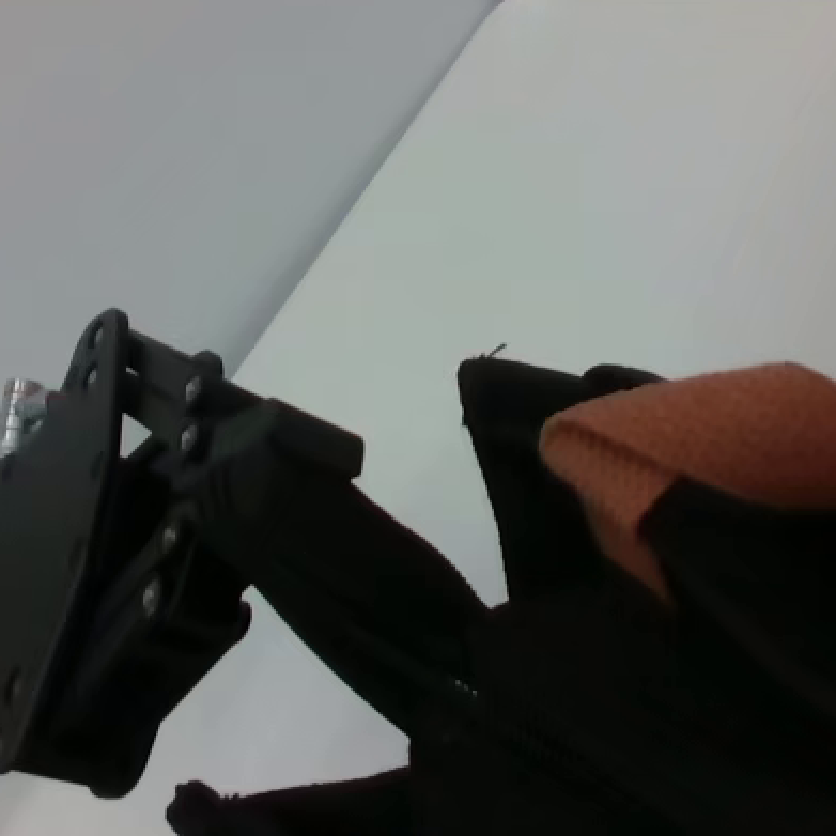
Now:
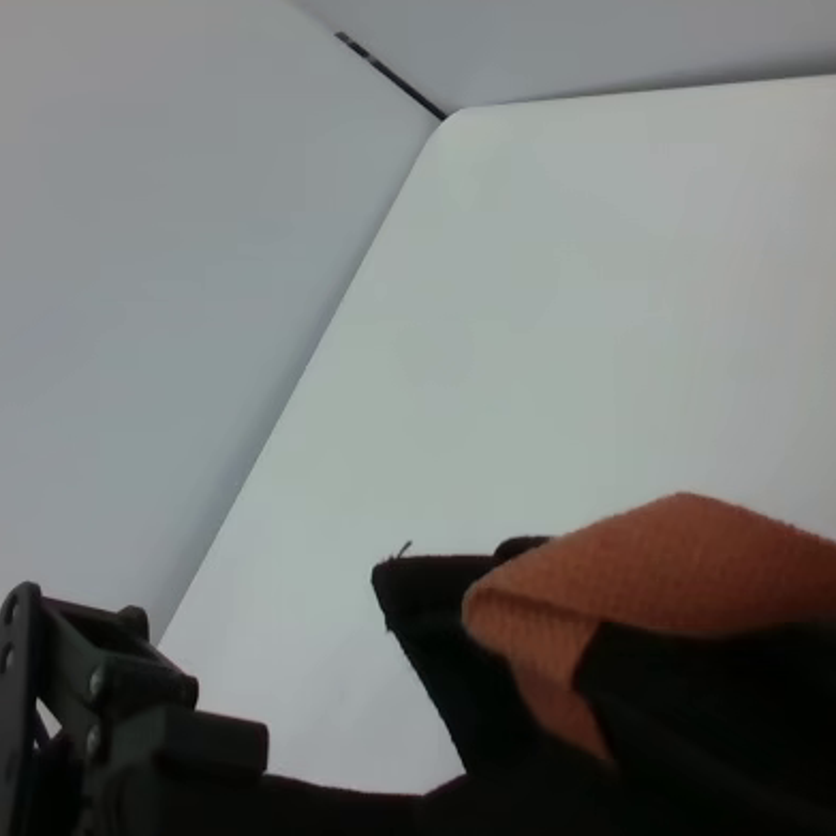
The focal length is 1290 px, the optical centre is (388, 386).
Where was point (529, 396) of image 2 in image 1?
[561, 282]
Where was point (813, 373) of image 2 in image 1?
out of view
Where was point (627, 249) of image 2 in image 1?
[682, 145]
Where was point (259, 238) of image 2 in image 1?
[305, 95]
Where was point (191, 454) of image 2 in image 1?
[209, 304]
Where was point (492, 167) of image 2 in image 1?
[552, 50]
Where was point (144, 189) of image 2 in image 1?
[195, 26]
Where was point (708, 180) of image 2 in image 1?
[776, 84]
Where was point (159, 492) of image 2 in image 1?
[173, 338]
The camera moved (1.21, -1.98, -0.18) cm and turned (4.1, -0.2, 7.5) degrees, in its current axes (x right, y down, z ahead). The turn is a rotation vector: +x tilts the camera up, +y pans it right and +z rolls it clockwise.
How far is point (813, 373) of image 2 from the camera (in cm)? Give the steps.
Match in image 1: out of view, so can't triangulate
Depth ≈ 47.6 cm
